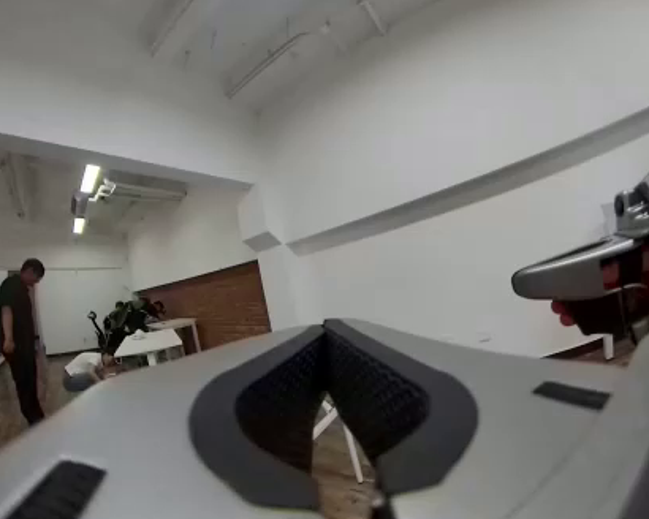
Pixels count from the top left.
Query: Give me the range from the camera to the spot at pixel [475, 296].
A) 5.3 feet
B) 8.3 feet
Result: A
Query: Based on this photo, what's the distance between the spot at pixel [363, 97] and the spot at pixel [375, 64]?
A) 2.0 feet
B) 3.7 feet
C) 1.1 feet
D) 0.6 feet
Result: C
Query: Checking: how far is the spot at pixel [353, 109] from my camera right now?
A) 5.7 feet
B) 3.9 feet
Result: A
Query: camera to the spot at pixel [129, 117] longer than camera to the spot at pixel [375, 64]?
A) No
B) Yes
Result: A
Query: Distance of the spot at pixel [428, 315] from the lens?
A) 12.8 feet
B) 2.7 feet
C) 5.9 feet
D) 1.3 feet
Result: C
